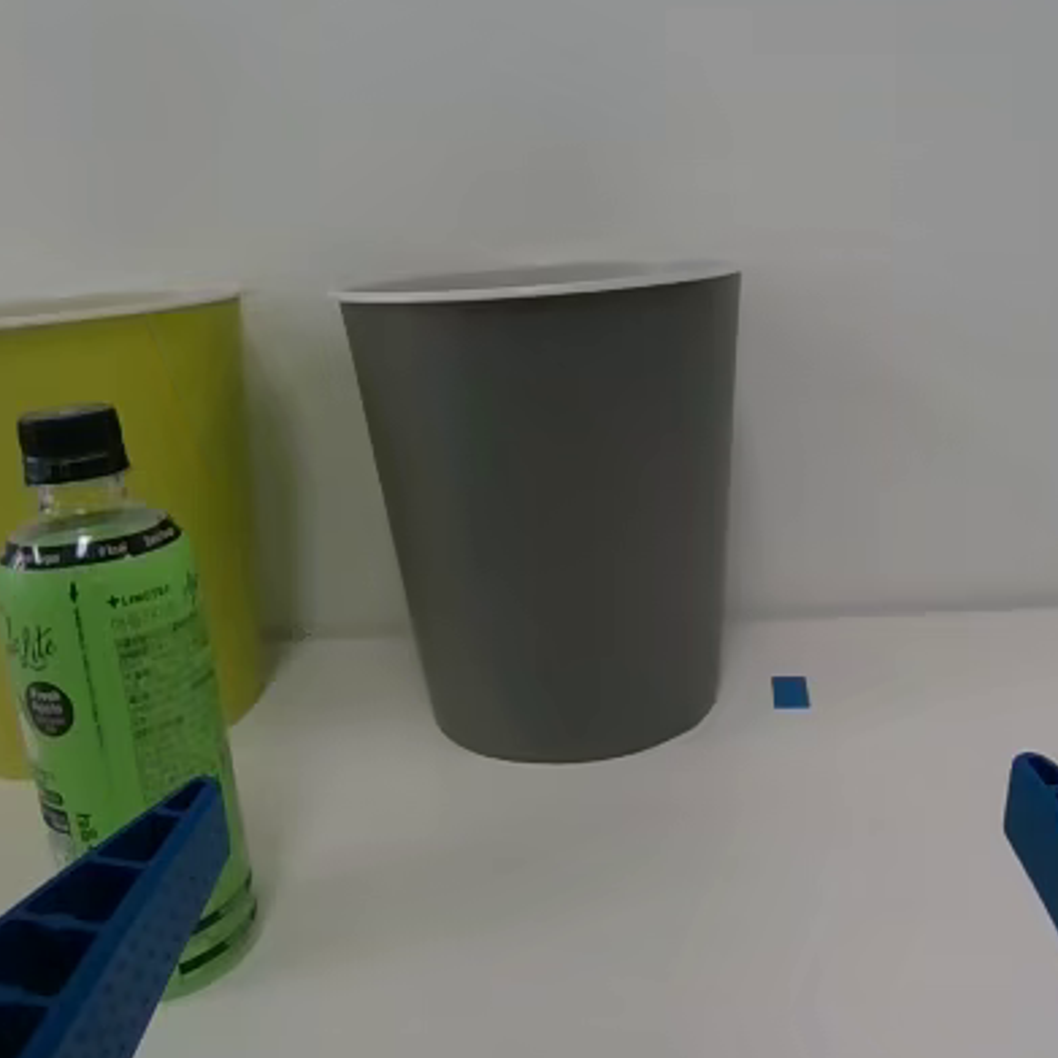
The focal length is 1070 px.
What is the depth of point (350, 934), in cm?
40.0
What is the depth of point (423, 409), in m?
0.462
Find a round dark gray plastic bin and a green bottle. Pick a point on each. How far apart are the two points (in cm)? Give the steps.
Round dark gray plastic bin: pixel (556, 496), depth: about 46.5 cm
Green bottle: pixel (101, 623), depth: about 33.4 cm
Gap in the image plane: about 14.2 cm
Depth gap = 46.5 - 33.4 = 13.1 cm
Distance = sqrt(gap in the image plane^2 + depth gap^2) = sqrt(14.2^2 + 13.1^2) = 19.3 cm
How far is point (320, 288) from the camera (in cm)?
62.8
